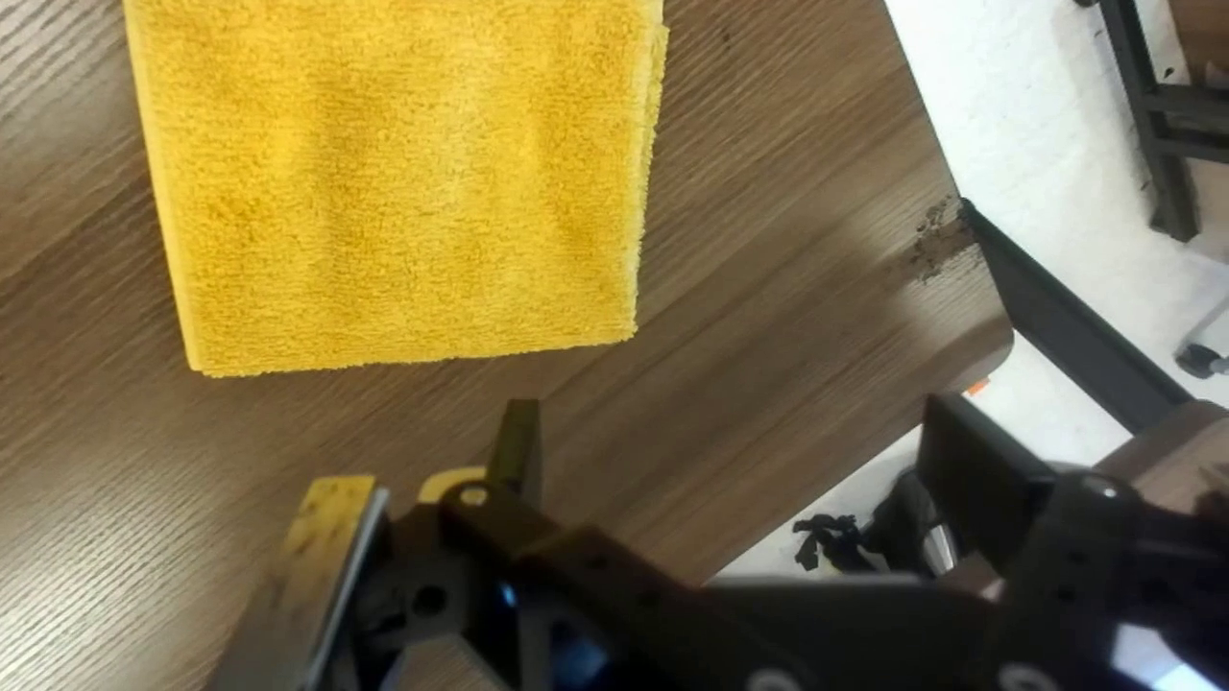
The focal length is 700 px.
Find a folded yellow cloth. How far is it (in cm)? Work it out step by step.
Pixel: (402, 181)
Edge pixels: (152, 189), (647, 189)
Size in pixels = 647 - 152 = 495 px
True size ≈ 18.6 cm
Distance from the camera = focal length · true size / size in pixels = 700 · 18.6 / 495 = 26.3 cm
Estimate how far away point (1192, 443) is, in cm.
26.1
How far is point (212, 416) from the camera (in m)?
0.301
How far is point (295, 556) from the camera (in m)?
0.099
